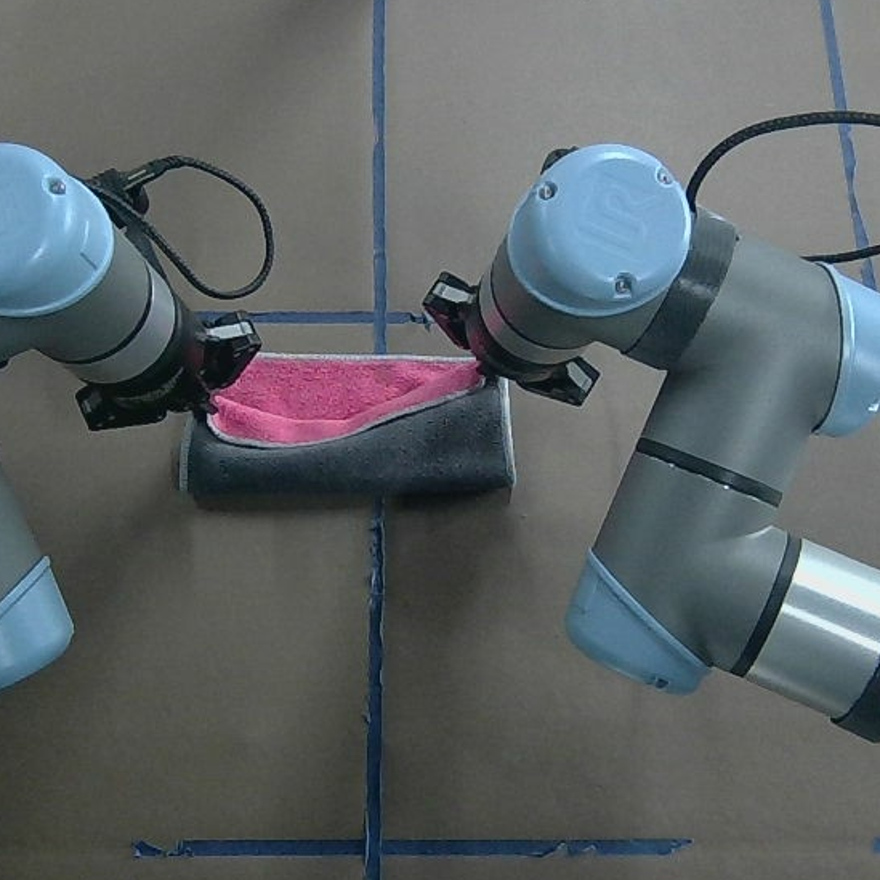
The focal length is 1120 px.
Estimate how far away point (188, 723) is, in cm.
78.7
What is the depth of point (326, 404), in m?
0.86
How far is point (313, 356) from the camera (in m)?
0.89
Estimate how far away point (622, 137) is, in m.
0.96
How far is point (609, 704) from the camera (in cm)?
79.0
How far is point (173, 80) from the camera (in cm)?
97.8
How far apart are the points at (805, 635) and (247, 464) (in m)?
0.43
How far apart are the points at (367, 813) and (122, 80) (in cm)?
64.7
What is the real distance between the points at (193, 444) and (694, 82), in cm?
54.0
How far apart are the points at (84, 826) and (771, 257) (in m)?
0.57
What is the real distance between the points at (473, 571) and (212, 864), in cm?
27.0
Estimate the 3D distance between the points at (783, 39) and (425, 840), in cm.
74.7
